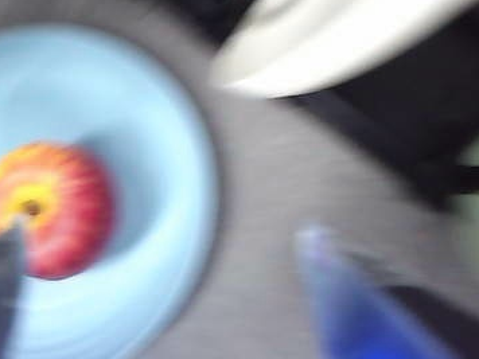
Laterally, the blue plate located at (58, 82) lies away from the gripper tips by 2.6in left.
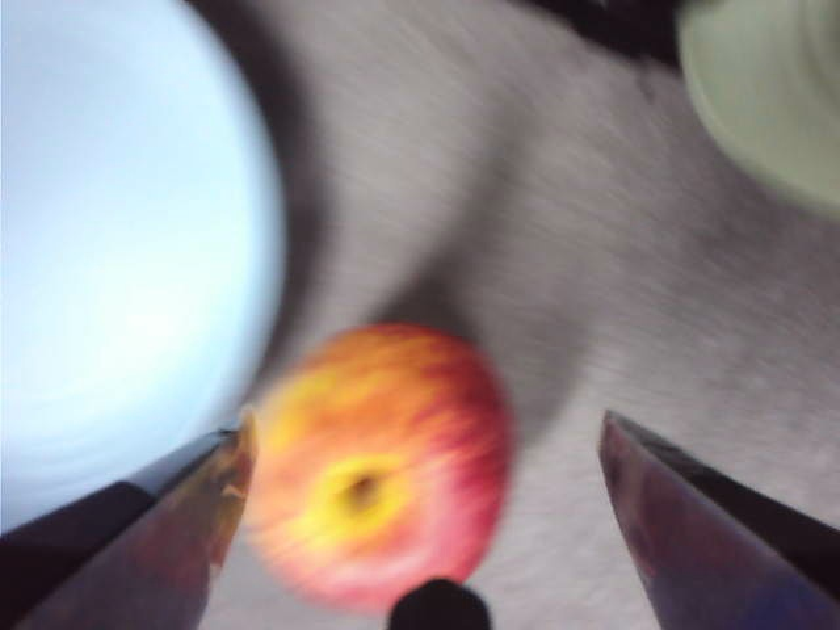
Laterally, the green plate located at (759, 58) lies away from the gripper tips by 3.2in right.
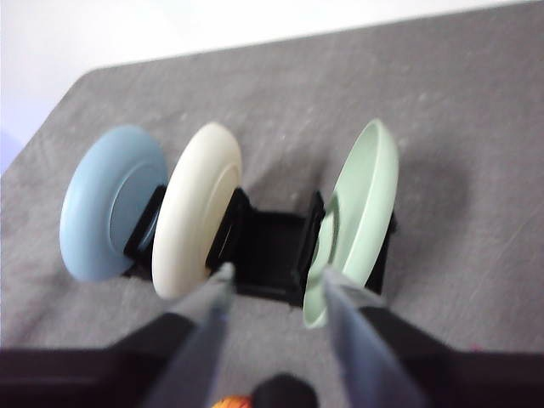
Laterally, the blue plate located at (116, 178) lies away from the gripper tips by 6.5in left.
